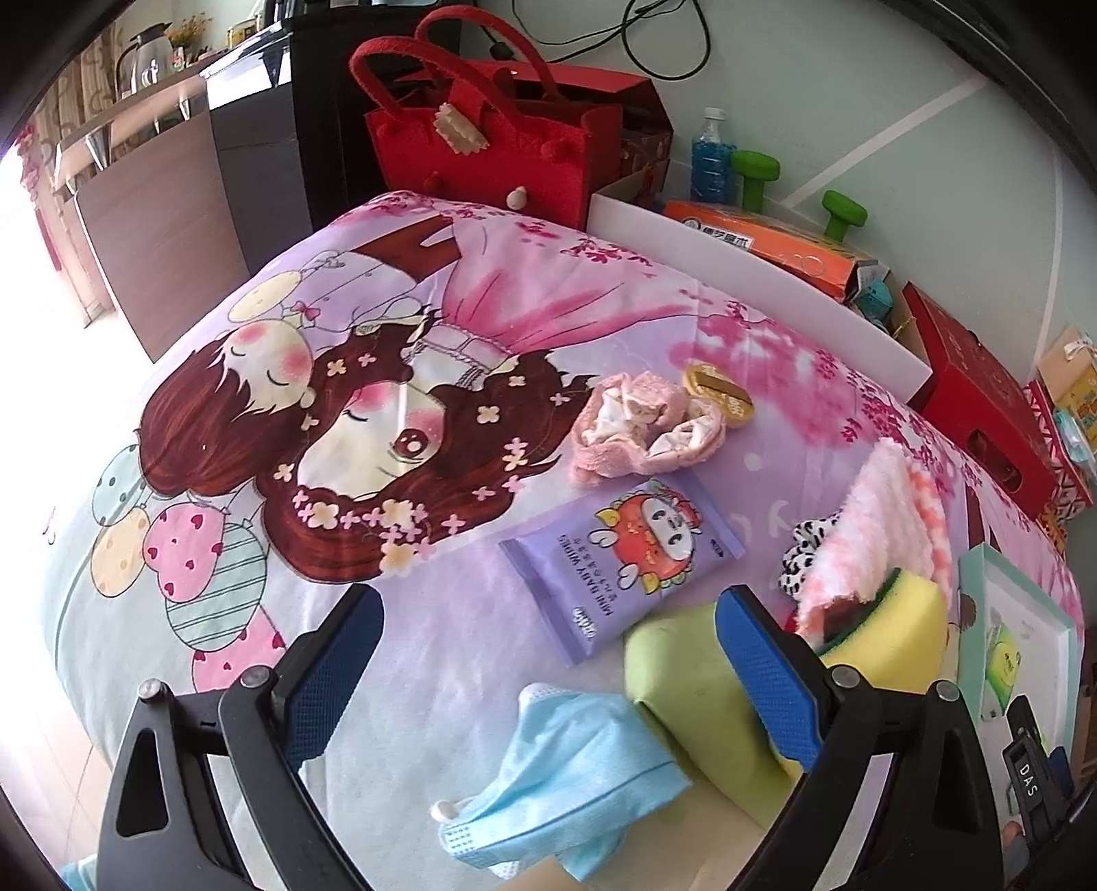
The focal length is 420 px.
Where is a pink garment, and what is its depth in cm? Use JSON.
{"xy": [637, 425], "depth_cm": 21.0}
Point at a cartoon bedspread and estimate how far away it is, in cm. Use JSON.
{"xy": [371, 412], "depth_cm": 22.8}
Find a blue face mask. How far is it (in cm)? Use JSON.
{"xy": [584, 768], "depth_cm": 10.5}
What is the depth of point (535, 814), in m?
0.097
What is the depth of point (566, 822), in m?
0.091
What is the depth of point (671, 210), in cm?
41.1
